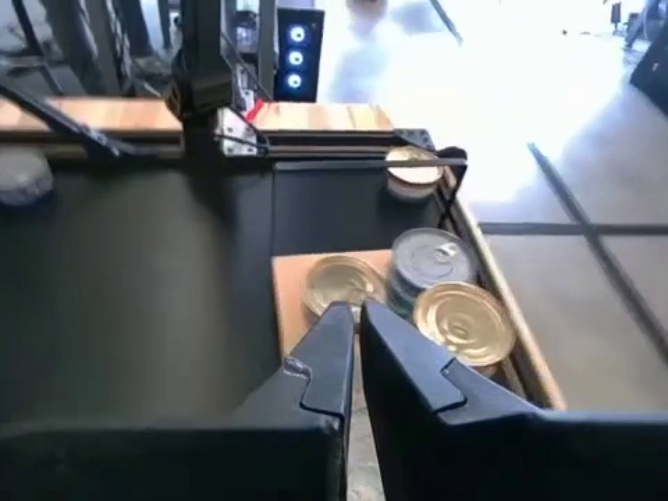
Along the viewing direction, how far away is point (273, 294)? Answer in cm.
55.0 centimeters
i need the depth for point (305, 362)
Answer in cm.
7.3 centimeters
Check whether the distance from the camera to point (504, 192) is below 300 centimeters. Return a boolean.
True
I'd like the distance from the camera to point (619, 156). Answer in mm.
2338 millimeters
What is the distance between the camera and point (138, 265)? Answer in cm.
55.6 centimeters
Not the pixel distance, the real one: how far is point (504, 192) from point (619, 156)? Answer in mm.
795 millimeters
